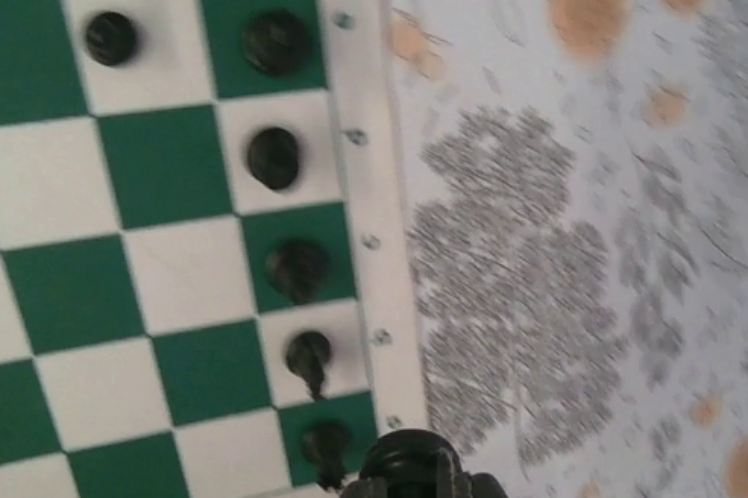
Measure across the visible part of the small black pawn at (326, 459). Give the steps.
Actual size ~ 2.7 cm
Edges: (326, 421), (326, 489)
Size in pixels = 489 - 421 = 68 px
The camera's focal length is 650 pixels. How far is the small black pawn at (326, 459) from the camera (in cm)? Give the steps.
Depth = focal length * actual size / size in pixels = 650 * 2.7 / 68 = 25.8 cm
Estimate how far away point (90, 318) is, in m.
0.216
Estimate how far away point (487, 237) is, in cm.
24.7
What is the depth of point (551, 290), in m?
0.262
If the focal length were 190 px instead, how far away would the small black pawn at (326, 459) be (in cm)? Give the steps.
Depth = focal length * actual size / size in pixels = 190 * 2.7 / 68 = 7.5 cm
